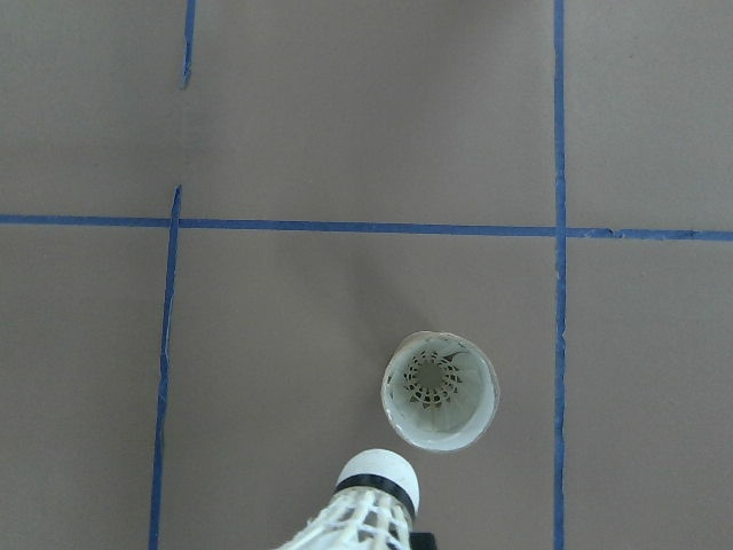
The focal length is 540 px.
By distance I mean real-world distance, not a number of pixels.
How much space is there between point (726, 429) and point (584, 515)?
0.484 feet

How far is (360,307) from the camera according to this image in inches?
20.36

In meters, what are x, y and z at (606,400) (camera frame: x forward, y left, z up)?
(0.486, -0.217, -0.105)

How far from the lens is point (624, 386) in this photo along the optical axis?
0.486 m

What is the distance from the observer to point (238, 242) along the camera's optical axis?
530 millimetres

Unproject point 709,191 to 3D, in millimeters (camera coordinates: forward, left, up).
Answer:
(498, -318, 86)

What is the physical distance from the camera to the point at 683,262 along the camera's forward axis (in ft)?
1.633

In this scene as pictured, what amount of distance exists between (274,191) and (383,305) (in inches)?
6.04

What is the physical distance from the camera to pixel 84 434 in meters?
0.507

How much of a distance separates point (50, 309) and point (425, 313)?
14.22 inches

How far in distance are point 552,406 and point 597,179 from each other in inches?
8.56

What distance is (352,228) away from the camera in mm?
520

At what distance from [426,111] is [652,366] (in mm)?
316

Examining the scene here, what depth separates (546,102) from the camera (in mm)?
516

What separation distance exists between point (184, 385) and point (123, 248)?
0.149 meters

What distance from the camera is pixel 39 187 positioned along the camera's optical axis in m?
0.541

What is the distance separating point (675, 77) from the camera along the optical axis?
50.6cm

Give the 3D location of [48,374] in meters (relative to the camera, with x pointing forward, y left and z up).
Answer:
(0.513, 0.302, -0.085)
